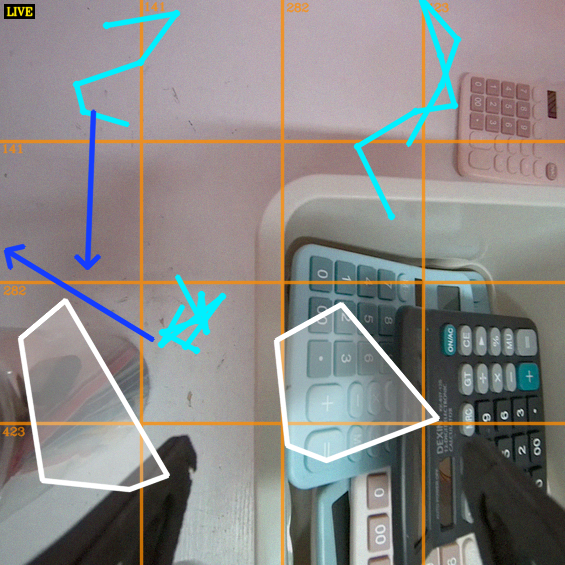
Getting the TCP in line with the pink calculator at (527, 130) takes 8.6 in to the right and 2.6 in up.
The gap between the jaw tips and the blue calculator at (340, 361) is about 3.1 in.
